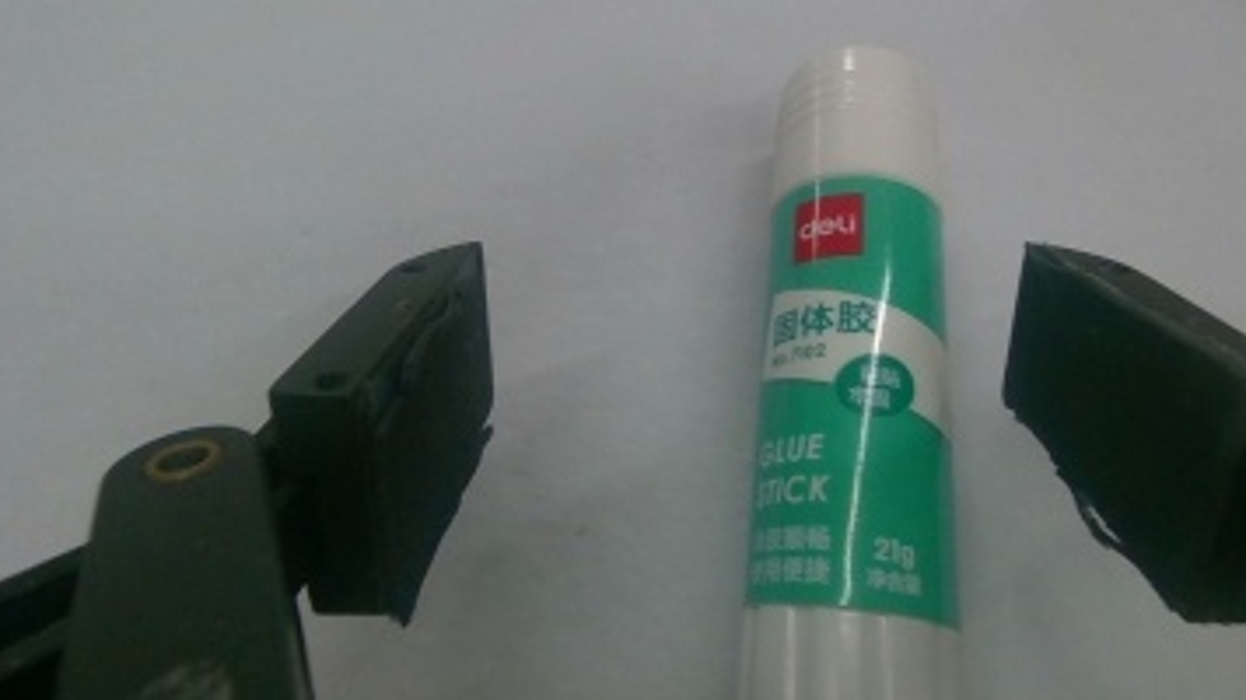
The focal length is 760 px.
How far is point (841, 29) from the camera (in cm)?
15.7
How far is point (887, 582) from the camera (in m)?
0.082
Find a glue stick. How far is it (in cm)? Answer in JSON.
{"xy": [848, 589], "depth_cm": 8.0}
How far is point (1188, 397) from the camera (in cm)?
6.7
